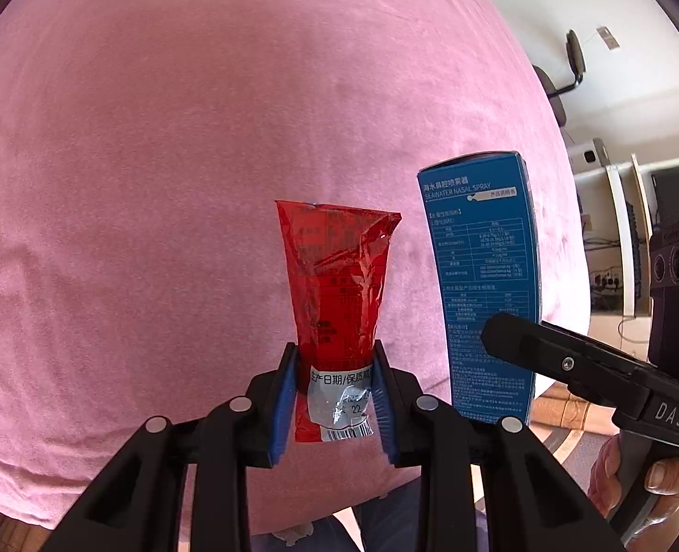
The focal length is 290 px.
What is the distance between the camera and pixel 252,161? 20.0 centimetres
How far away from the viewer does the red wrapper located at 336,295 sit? 10.6 centimetres
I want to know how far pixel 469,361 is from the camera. 15.5 centimetres
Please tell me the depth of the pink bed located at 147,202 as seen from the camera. 16.6 centimetres
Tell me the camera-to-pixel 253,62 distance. 19.9 centimetres
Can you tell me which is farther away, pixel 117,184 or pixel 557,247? pixel 557,247
